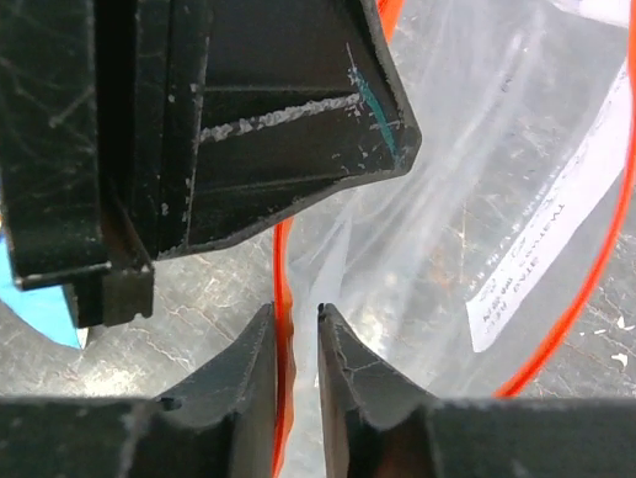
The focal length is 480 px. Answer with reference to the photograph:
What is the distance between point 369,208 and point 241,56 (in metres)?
0.27

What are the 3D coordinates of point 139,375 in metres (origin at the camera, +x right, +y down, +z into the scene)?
(-0.120, 0.091, 0.315)

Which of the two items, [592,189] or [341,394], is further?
[592,189]

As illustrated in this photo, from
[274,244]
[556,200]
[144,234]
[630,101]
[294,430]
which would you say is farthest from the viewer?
[630,101]

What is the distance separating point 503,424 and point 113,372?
0.33 metres

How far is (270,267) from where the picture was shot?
337 mm

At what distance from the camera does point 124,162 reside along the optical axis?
0.237 feet

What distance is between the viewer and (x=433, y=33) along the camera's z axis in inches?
15.34

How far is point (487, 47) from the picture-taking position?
0.39m

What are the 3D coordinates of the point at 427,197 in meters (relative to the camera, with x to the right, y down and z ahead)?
(0.080, -0.030, 0.356)

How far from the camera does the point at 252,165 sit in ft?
0.33

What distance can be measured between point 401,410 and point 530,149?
1.136 ft

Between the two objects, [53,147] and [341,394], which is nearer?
[53,147]

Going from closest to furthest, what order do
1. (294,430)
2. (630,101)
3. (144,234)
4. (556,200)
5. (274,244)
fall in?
(144,234) < (294,430) < (274,244) < (556,200) < (630,101)

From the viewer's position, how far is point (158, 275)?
0.33 metres

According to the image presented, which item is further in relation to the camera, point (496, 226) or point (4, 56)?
point (496, 226)

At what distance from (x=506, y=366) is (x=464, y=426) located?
327mm

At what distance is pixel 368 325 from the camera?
0.33 meters

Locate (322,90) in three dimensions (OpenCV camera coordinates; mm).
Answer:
(1, -31, 101)

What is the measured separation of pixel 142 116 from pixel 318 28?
0.132 ft

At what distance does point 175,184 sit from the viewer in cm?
7.7

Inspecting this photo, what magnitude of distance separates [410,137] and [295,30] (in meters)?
0.05

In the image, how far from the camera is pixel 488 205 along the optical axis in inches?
14.06
